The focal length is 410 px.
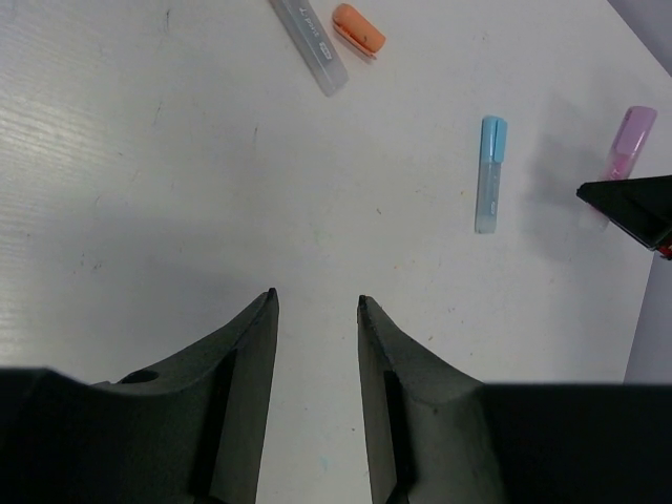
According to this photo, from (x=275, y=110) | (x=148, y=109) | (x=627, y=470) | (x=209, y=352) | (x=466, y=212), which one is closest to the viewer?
(x=627, y=470)

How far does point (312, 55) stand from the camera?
0.30 meters

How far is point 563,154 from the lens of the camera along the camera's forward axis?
0.50 m

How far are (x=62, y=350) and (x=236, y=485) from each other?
212mm

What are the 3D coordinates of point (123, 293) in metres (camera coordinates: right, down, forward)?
(-0.134, 0.025, 0.260)

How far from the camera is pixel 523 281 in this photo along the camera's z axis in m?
0.49

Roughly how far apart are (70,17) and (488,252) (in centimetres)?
40.8

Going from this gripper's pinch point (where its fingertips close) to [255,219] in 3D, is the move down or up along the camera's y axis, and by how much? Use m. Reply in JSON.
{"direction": "up", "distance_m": 0.043}

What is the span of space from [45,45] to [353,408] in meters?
0.35

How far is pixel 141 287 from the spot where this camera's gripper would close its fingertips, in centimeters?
16.6

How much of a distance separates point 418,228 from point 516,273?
0.17 m

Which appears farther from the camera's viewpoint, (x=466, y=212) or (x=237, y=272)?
(x=466, y=212)

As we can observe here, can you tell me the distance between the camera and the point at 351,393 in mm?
373

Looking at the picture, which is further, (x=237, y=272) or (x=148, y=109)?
(x=237, y=272)

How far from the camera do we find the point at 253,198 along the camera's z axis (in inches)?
11.71

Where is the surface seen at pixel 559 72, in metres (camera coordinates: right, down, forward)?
(0.262, -0.212, 0.474)

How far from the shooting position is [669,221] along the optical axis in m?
0.34

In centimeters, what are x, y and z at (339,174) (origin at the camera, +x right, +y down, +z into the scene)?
(0.4, -6.5, 33.4)

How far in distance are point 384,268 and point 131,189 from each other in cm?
21.6

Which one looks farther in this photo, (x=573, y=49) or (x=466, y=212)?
(x=573, y=49)

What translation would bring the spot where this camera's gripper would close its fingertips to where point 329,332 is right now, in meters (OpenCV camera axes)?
(0.001, 0.048, 0.201)

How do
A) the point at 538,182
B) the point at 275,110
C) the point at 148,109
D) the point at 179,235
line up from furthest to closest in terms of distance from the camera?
the point at 538,182 → the point at 275,110 → the point at 179,235 → the point at 148,109

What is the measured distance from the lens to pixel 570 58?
0.48 meters

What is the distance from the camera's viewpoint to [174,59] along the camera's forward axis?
0.26 metres

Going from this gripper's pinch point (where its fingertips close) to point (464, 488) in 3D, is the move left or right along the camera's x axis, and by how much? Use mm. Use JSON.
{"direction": "right", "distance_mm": 19}

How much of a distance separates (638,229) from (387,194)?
22.2 centimetres

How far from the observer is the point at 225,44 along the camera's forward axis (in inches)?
10.67
